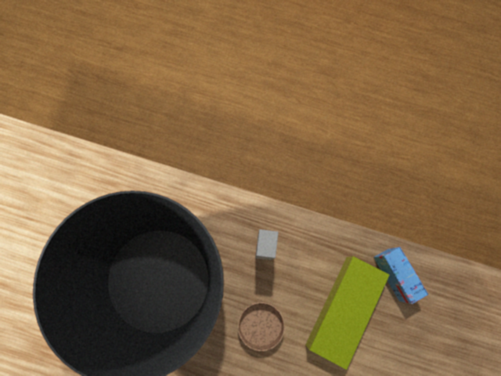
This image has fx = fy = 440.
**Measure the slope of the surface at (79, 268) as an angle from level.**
78°

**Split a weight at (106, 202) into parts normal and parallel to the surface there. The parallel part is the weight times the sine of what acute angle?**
87°

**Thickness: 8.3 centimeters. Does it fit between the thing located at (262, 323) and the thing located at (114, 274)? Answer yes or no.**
No

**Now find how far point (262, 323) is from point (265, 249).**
18.7 centimeters

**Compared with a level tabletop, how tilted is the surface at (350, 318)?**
0°

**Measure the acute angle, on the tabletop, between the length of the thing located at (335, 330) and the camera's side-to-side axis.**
63°

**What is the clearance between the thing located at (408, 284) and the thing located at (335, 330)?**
0.5 centimeters

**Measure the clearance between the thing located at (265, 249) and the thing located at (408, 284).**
18.6 centimeters

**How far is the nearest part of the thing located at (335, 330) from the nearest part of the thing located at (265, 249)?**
12.1 centimeters

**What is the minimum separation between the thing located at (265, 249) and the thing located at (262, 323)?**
7.4 centimeters

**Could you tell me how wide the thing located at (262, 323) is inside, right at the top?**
7.7 centimeters

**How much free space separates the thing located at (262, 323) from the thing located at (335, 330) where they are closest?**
4.6 centimeters

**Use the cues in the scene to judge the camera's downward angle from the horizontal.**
80°

